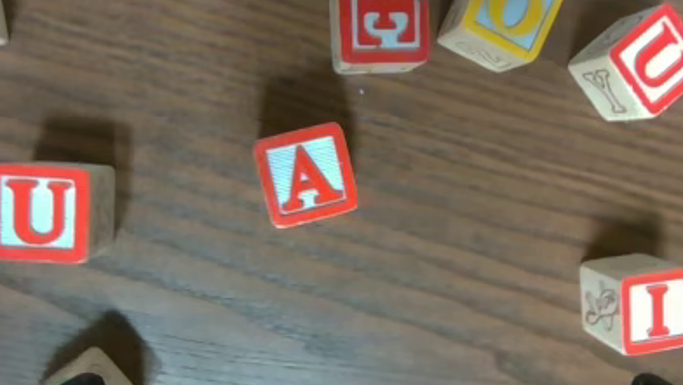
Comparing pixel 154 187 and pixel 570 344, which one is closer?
pixel 154 187

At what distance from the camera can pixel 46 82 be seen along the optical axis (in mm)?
205

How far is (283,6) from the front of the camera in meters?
0.211

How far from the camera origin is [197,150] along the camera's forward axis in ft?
0.696

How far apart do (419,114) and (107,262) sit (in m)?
0.130

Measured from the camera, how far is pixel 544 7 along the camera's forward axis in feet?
0.626

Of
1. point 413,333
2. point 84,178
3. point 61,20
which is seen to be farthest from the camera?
point 413,333

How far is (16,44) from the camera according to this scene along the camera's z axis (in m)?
0.203

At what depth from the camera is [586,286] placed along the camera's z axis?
0.227 meters

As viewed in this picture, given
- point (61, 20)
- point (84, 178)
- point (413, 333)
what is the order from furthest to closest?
point (413, 333) > point (61, 20) > point (84, 178)

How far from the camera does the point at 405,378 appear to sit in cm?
22.8

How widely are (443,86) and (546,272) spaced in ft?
0.288

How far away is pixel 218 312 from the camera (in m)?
0.218

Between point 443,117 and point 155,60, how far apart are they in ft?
0.358

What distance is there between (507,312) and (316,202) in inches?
3.91

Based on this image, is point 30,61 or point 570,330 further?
point 570,330

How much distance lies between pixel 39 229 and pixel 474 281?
0.519 feet

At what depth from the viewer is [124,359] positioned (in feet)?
0.709

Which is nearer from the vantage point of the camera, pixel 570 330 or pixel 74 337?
pixel 74 337

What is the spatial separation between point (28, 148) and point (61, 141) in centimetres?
1.2

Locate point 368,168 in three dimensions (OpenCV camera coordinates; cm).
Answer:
(1.1, -0.9, 21.9)

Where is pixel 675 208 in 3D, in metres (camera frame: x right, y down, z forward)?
(0.142, 0.007, 0.234)

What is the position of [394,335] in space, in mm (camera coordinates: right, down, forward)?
(22, 58, 226)
